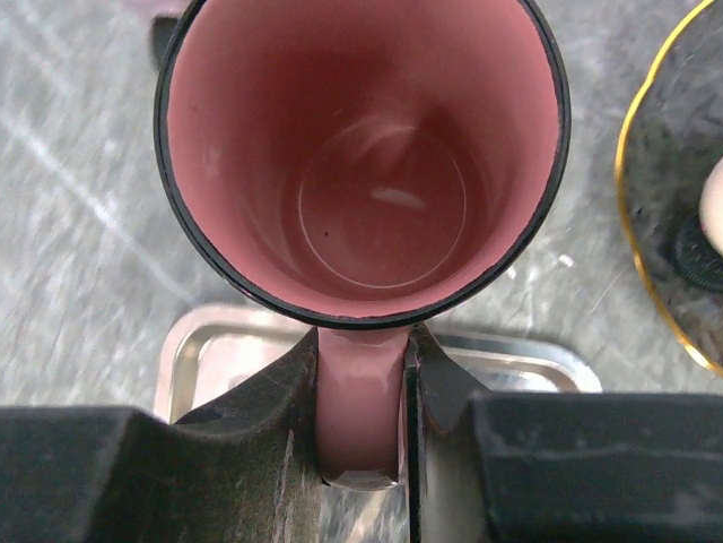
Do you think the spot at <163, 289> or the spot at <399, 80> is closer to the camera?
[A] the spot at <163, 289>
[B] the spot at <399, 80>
[B]
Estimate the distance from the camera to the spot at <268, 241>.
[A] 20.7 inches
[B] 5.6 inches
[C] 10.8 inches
[B]
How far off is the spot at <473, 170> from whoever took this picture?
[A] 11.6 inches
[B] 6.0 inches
[B]
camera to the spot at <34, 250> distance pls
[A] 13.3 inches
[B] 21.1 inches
[A]
